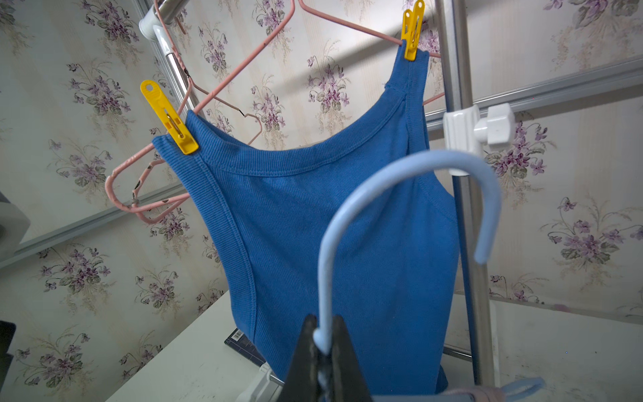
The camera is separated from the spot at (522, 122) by 40.4 centimeters.
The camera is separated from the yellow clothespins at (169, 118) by 17.7 centimeters.
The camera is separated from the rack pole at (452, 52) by 17.1 centimeters.
